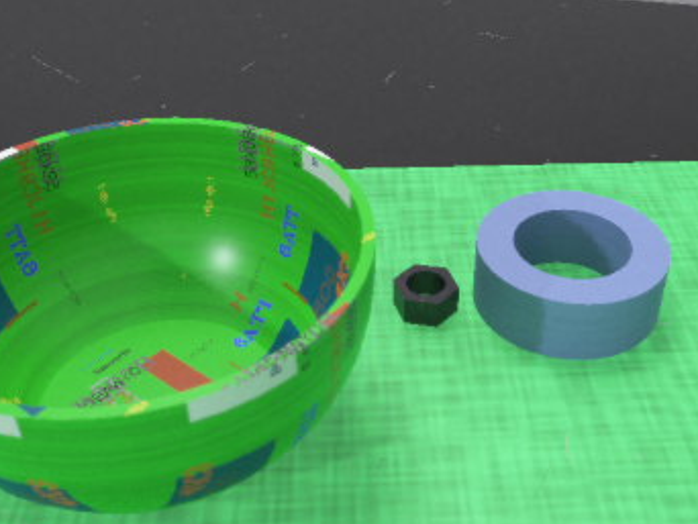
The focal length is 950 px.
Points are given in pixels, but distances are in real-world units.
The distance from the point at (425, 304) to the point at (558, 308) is 3.6cm.
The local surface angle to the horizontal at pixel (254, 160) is 87°.
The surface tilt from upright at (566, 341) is 0°.
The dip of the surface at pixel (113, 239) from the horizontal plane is 62°.
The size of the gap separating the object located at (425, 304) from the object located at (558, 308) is 0.5cm.
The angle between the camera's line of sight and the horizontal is 37°.
